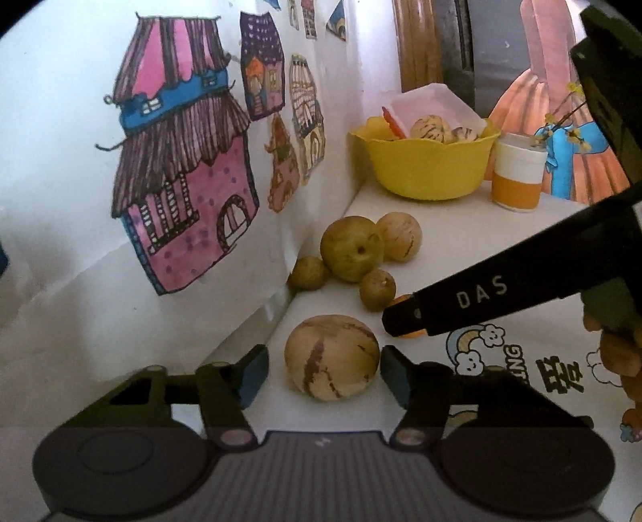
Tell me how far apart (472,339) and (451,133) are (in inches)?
9.96

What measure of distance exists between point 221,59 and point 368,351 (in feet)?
0.499

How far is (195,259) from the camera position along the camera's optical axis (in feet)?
0.381

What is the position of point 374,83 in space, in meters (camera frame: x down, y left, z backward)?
(-0.345, -0.091, -0.443)

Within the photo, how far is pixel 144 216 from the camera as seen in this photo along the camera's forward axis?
0.294 feet

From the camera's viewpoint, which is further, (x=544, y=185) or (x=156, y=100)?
(x=544, y=185)

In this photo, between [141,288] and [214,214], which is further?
[214,214]

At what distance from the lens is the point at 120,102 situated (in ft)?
0.218

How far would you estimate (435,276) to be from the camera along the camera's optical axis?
245 mm

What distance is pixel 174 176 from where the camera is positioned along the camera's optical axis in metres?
0.098

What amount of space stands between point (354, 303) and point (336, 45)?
313 millimetres

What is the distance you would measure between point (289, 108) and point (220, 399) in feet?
0.584

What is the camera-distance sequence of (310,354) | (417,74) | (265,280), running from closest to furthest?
(310,354)
(265,280)
(417,74)

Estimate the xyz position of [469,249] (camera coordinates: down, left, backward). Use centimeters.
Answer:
(-2.9, -15.0, -27.9)

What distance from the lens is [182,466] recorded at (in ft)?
0.150

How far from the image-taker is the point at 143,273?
0.304ft

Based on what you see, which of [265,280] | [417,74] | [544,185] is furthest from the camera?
[544,185]

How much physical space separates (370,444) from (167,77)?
0.424 ft

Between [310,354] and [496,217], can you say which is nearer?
[310,354]

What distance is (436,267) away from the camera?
25.7 cm

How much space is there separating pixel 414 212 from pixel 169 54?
332 mm

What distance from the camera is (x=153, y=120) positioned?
0.081 meters

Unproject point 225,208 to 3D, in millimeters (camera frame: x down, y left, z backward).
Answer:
(-32, 45, -129)
